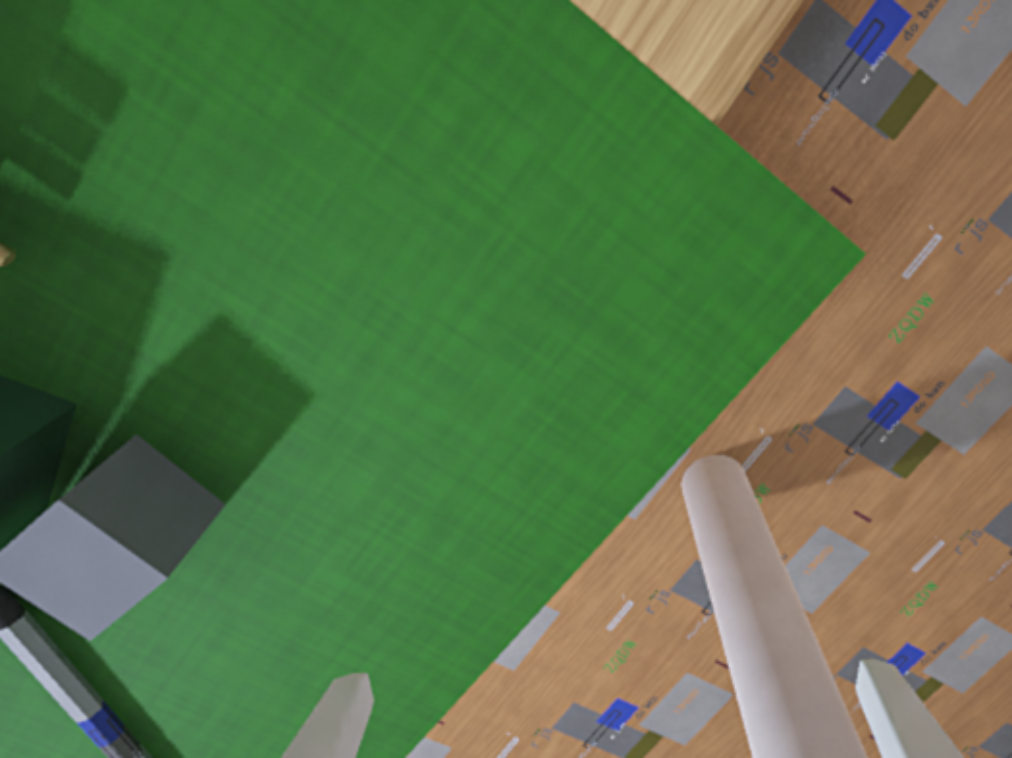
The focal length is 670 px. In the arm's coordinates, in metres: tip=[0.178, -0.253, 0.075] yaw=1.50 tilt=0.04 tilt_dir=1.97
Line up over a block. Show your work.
Block: pixel (108, 539)
Where the gripper would land: (596, 423)
Offset right in the picture ≈ -0.123 m
Offset up in the picture ≈ -0.009 m
Picture right, in the arm's axes = (cos(yaw), sin(yaw)) = (cos(1.50), sin(1.50)) = (0.071, 0.997)
Picture up, in the arm's axes = (-sin(yaw), cos(yaw)) = (-0.997, 0.071)
Move = offset right · picture right + offset up · picture up = -0.123 · (0.071, 0.997) + (-0.009) · (-0.997, 0.071) = (0.000, -0.123) m
Target = tip + move = (0.178, -0.253) + (0.000, -0.123) = (0.178, -0.376) m
Distance to move = √(0.000² + (-0.123)²) = 0.123 m
Lined up before moving (within 0.02 m)? 0.123 ≥ 0.02, so no
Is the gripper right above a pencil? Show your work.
Pencil: pixel (79, 699)
Where the gripper would land: (596, 423)
Offset right in the picture ≈ -0.170 m
Offset up in the picture ≈ -0.088 m
Picture right, in the arm's axes = (cos(yaw), sin(yaw)) = (cos(1.50), sin(1.50)) = (0.071, 0.997)
Picture up, in the arm's axes = (-sin(yaw), cos(yaw)) = (-0.997, 0.071)
Move = offset right · picture right + offset up · picture up = -0.170 · (0.071, 0.997) + (-0.088) · (-0.997, 0.071) = (0.076, -0.176) m
Target = tip + move = (0.178, -0.253) + (0.076, -0.176) = (0.254, -0.429) m
Distance to move = √(0.076² + (-0.176)²) = 0.192 m
Lined up (within 0.02 m)? 0.192 ≥ 0.02, so no
